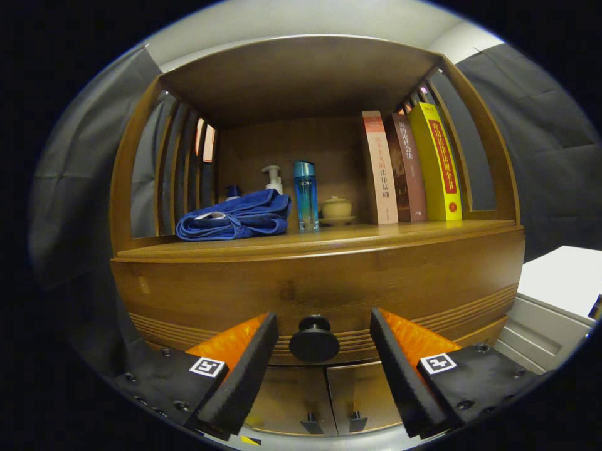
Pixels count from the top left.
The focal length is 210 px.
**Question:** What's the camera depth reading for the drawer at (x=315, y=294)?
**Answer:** 180mm.

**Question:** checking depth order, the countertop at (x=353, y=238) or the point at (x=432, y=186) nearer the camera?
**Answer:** The countertop at (x=353, y=238), by the look of it.

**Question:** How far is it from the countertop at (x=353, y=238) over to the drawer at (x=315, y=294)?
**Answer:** Best guess: 71mm.

